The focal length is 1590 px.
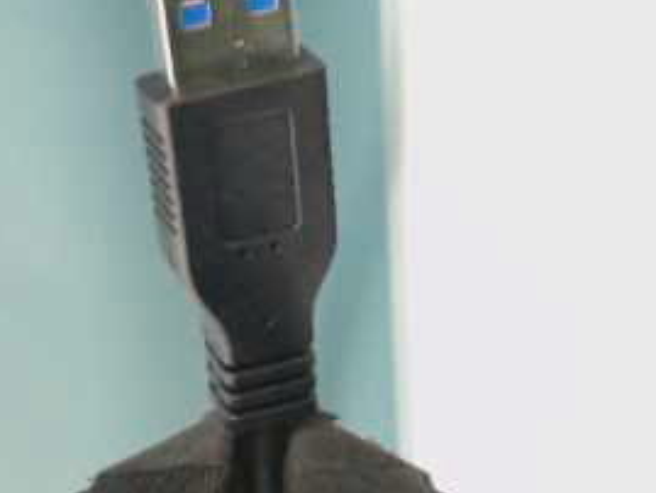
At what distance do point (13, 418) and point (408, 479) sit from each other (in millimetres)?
152

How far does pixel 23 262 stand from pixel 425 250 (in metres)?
0.063

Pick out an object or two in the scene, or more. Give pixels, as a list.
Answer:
- USB cable (237,186)

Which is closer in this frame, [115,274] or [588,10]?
[588,10]

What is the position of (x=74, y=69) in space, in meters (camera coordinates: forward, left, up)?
(0.234, 0.037, 0.026)

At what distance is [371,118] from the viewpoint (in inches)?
9.44

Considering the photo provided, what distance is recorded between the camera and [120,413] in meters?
0.267

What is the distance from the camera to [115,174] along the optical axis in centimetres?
24.3

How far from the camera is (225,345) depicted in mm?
156

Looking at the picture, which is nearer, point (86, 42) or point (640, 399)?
point (86, 42)

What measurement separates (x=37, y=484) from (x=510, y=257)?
0.091m

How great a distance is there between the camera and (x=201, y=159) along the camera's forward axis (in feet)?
0.493

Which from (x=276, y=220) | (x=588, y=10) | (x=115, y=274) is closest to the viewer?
(x=276, y=220)

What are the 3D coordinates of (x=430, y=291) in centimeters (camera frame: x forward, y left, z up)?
(25.5, -1.6, -0.7)

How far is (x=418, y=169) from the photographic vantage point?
241 mm

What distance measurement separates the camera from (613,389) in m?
0.271

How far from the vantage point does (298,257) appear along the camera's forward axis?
15.6 cm
